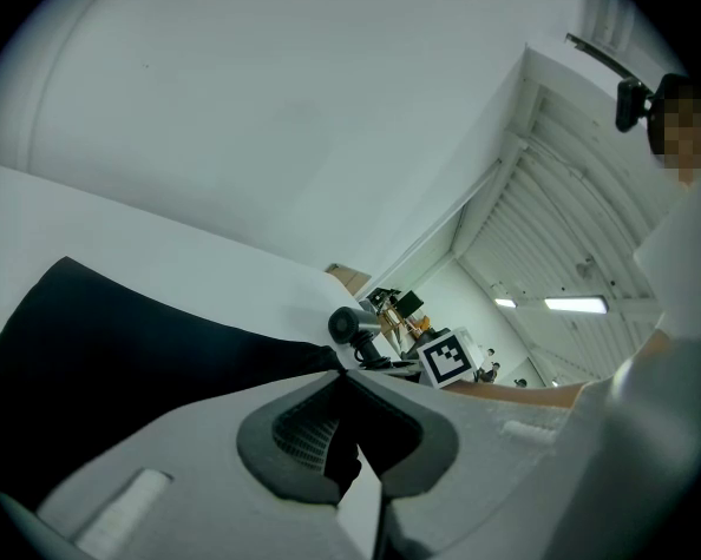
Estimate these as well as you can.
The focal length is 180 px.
What's the distance between the point at (341, 324) and the dryer at (351, 328)? Answer in a sentence. Answer: The direct distance between the point at (341, 324) and the dryer at (351, 328) works out to 2.2 centimetres.
Which is the closer of the two, the dryer at (351, 328) or the point at (235, 320)? Answer in a sentence. Answer: Out of the dryer at (351, 328) and the point at (235, 320), closest to the camera is the point at (235, 320).
is the point at (264, 330) closer than 10 centimetres to the camera
Write 1 for yes and 0 for no. Answer: 0
Could you check if the point at (425, 272) is closer to the camera than 700 centimetres? Write 1 for yes and 0 for no. Answer: 1
Please tell me the depth of the point at (341, 324) as seen from the camera. Answer in a sentence. Answer: The estimated depth of the point at (341, 324) from the camera is 34.7 centimetres.
